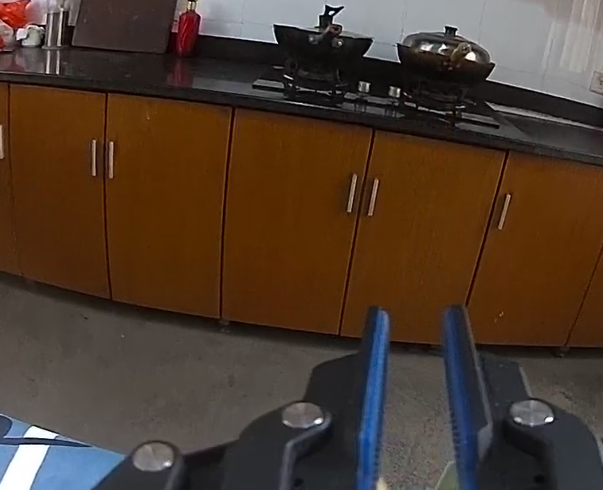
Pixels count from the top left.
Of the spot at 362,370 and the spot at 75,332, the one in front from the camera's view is the spot at 362,370.
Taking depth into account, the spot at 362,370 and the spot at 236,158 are 1.25 meters apart.
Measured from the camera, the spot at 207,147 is 1.30 meters away.
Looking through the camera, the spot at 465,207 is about 1.32 meters away.
